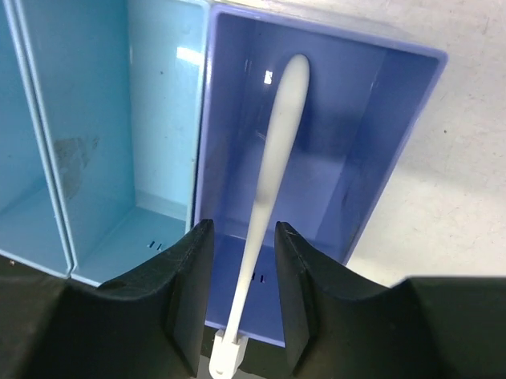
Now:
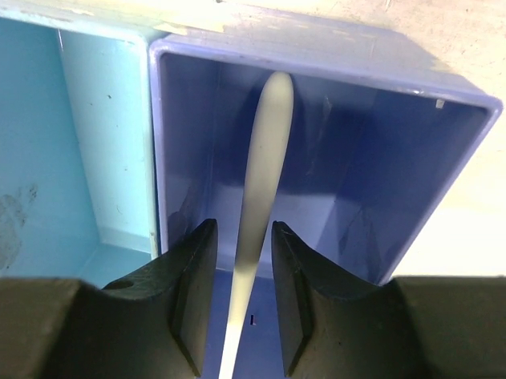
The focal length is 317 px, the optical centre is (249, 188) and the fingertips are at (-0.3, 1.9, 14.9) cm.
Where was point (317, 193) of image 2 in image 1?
[328, 160]
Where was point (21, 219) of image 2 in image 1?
[84, 161]
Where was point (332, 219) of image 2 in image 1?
[340, 183]
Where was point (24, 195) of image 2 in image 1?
[89, 143]
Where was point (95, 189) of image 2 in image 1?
[138, 154]
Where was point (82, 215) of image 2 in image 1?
[125, 175]
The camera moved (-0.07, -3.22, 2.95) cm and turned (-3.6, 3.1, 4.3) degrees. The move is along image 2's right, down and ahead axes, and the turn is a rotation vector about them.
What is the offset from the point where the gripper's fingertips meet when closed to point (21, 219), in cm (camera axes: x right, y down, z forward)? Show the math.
Match in image 1: (84, 161)
Lens distortion: small
Without the rotation = (84, 161) rotated by (3.6, -3.1, -4.3) degrees = (58, 153)
Disparity in y = 153 − 219 = -66 px
Pixels from centre = 153 − 188 = -35 px
Depth = (focal length × move down − pixels from centre × move ahead) ÷ disparity = (317 × (-3.22) − (-35) × 2.95) ÷ (-66) = (-1020.74 − (-103.25)) ÷ (-66) = -917.49 ÷ (-66) = 13.9 cm
Right of the camera ≈ -10.2 cm
Down from the camera ≈ 1.4 cm
Offset = (right, down, depth) − fingertips = (-10.2, 1.4, 13.9) − (-0.3, 1.9, 14.9) = (-9.9, -0.5, -1.0) cm
Is that point where the fingertips would close? no
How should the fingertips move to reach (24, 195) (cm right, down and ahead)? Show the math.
Match in image 1: (89, 143)
Lens distortion: small
Without the rotation = (89, 143) rotated by (3.6, -3.1, -4.3) degrees = (61, 134)
Disparity in y = 134 − 195 = -61 px
Pixels from centre = 134 − 188 = -54 px
Depth = (focal length × move down − pixels from centre × move ahead) ÷ disparity = (317 × (-3.22) − (-54) × 2.95) ÷ (-61) = (-1020.74 − (-159.3)) ÷ (-61) = -861.44 ÷ (-61) = 14.1 cm
Right of the camera ≈ -10.2 cm
Down from the camera ≈ 0.4 cm
Offset = (right, down, depth) − fingertips = (-10.2, 0.4, 14.1) − (-0.3, 1.9, 14.9) = (-9.9, -1.5, -0.8) cm
Is that point where the fingertips would close? no
